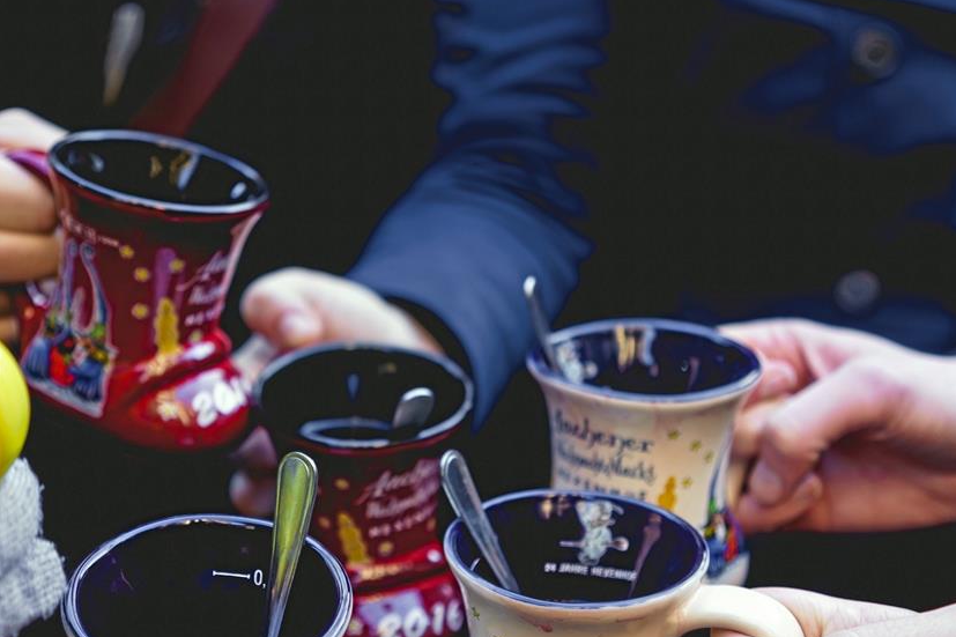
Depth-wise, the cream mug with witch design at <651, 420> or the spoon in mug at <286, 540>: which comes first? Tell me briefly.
The spoon in mug is in front.
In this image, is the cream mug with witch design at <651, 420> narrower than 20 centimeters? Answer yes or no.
Yes
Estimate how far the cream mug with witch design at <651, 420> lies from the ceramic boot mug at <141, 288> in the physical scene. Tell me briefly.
About 18.1 centimeters, straight-line.
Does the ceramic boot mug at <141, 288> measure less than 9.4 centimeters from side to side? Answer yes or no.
Yes
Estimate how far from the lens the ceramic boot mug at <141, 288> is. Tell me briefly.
It's about 59.5 centimeters away.
